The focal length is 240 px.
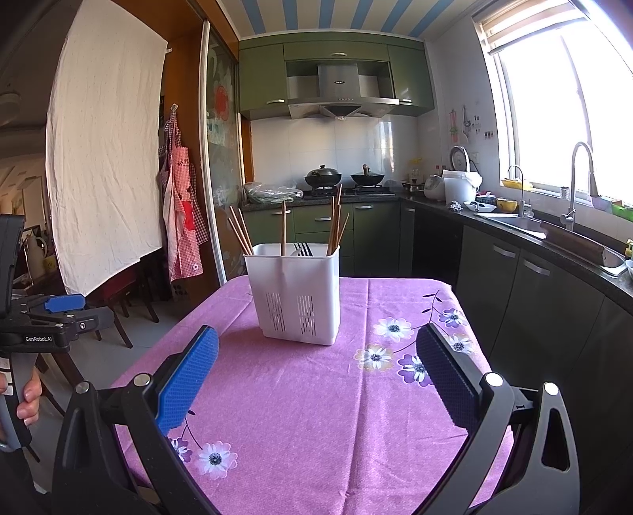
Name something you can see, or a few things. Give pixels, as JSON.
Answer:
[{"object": "dark cabinets", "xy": [533, 309]}]

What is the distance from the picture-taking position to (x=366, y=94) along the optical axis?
2.01 meters

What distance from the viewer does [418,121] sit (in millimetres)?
2078

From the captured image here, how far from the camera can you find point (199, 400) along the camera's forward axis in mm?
275

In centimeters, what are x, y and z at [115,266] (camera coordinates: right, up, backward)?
(-89.5, -2.1, -82.8)

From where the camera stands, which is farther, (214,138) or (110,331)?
(110,331)

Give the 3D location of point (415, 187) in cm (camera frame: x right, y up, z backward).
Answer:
(90.7, 66.0, -199.8)

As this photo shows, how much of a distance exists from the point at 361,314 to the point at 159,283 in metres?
2.26

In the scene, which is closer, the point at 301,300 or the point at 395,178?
the point at 301,300

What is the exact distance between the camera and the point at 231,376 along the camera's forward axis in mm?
324

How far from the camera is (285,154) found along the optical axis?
220.5cm

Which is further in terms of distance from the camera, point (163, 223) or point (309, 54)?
point (309, 54)

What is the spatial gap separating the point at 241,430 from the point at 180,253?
1.25 metres

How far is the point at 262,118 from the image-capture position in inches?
81.11

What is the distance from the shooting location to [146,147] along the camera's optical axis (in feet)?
3.31

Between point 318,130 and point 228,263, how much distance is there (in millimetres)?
1542

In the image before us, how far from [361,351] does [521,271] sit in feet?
2.34

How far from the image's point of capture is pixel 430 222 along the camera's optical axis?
1371 mm
